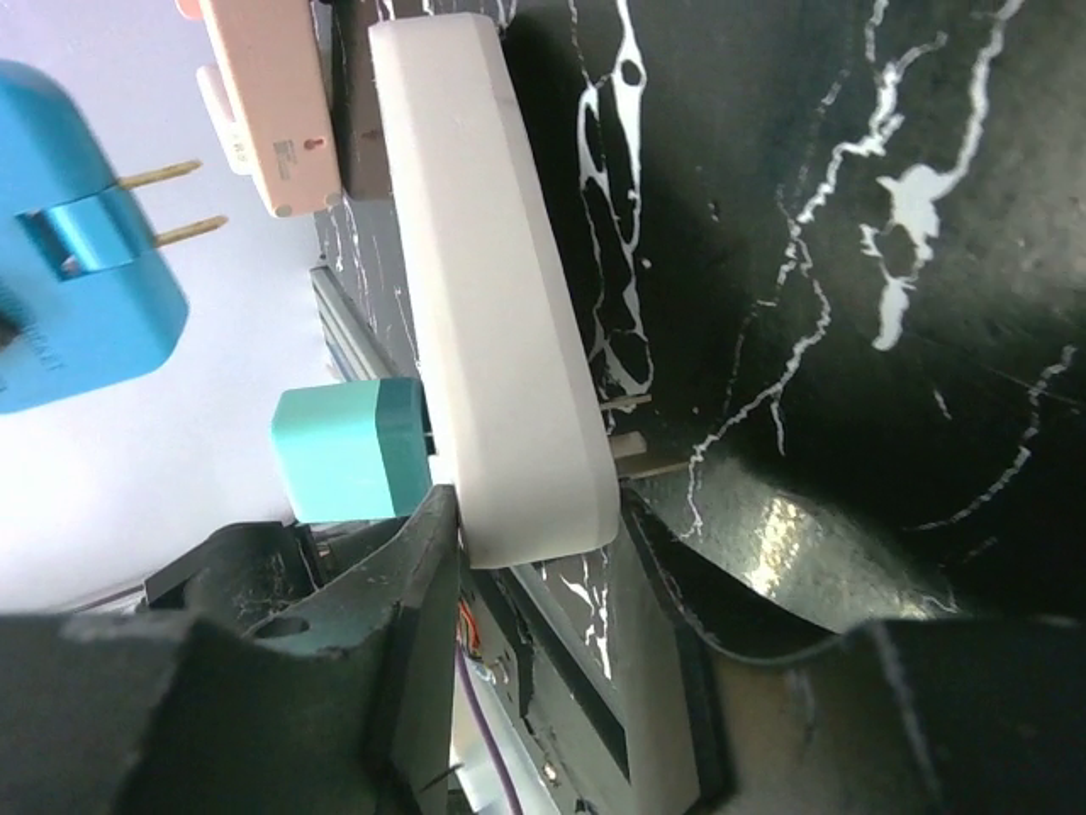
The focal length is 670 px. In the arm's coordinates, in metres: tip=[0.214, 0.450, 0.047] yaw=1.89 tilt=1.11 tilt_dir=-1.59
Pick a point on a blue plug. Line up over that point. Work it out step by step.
Blue plug: at (92, 301)
Spot straight below the gripper: (651, 463)
Gap right in the picture ≈ -0.058 m
Gap up in the picture ≈ 0.042 m
Picture right, in the arm's axes = (cos(yaw), sin(yaw)) = (cos(1.89), sin(1.89)) = (-0.314, 0.949)
Picture up, in the arm's axes = (-sin(yaw), cos(yaw)) = (-0.949, -0.314)
Move = gap right × picture right + gap up × picture up = -0.058 × (-0.314, 0.949) + 0.042 × (-0.949, -0.314) = (-0.022, -0.068) m
New position = tip + move = (0.214, 0.450) + (-0.022, -0.068) = (0.192, 0.382) m
Length of the move = √((-0.022)² + (-0.068)²) = 0.071 m
Lined up before moving (within 0.02 m)? 0.071 ≥ 0.02, so no
